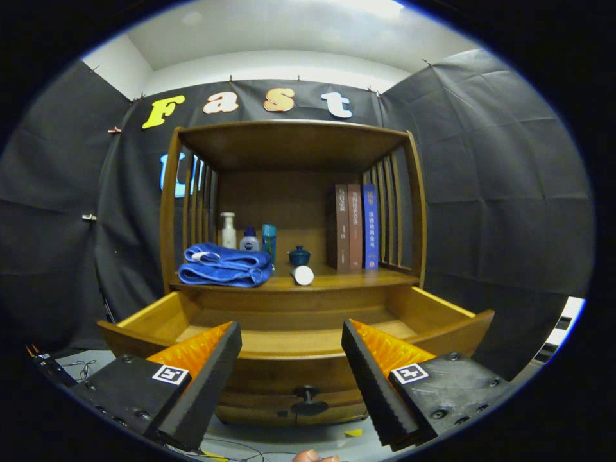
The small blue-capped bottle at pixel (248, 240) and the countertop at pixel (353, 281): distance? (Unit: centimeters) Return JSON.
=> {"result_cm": 32.8}
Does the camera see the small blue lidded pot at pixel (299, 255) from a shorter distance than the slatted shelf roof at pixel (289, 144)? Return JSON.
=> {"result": false}
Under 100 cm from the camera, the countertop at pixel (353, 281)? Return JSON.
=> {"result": true}
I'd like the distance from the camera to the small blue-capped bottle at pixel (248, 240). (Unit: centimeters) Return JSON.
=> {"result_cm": 59.0}
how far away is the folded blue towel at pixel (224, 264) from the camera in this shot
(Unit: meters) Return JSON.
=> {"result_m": 0.377}
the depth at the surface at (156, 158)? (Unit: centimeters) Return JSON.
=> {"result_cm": 91.4}
